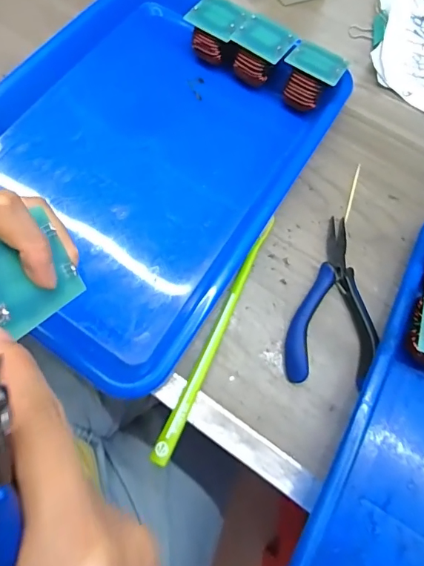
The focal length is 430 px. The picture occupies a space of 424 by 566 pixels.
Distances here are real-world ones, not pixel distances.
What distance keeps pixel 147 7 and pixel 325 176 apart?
254 millimetres

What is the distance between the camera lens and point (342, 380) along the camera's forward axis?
12.51 inches

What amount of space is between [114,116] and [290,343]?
242mm

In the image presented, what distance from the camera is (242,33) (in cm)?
33.5

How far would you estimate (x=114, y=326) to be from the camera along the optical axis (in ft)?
1.039

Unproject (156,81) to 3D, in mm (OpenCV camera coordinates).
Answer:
(-52, -190, 373)

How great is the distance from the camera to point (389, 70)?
384 mm

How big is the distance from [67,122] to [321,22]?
287 millimetres

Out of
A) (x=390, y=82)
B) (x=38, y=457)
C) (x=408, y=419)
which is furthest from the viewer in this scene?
(x=390, y=82)

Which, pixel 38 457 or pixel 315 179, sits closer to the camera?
pixel 38 457

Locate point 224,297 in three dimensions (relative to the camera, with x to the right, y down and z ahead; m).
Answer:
(0.010, 0.007, 0.324)

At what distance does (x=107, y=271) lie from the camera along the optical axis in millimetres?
326

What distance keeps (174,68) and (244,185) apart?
0.469 feet

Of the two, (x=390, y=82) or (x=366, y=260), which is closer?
(x=366, y=260)

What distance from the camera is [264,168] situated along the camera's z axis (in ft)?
1.135

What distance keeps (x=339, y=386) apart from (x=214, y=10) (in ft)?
1.073

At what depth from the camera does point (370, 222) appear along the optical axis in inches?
13.74

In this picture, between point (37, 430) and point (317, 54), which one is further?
point (317, 54)

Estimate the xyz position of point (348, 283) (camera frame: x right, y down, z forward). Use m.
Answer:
(0.103, -0.003, 0.324)

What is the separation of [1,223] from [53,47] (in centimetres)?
27.2

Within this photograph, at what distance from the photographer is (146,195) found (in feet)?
1.133

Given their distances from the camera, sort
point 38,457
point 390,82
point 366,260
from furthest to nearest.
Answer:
point 390,82
point 366,260
point 38,457

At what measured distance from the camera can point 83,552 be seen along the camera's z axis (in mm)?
122
